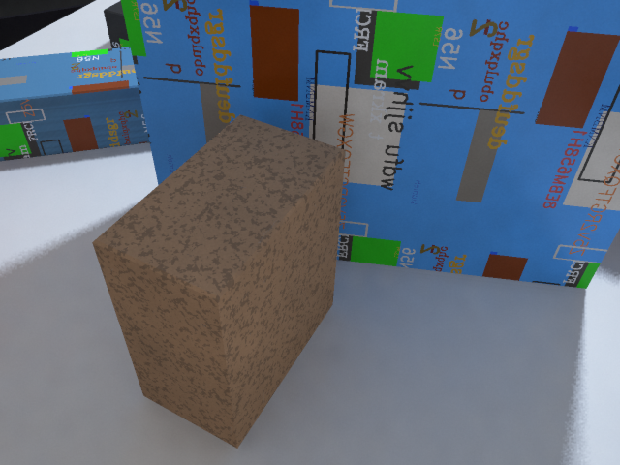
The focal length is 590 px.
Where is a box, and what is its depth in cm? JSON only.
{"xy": [227, 272], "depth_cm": 14.9}
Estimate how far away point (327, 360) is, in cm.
22.6
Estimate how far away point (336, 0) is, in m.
0.182
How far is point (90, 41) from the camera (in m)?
0.407
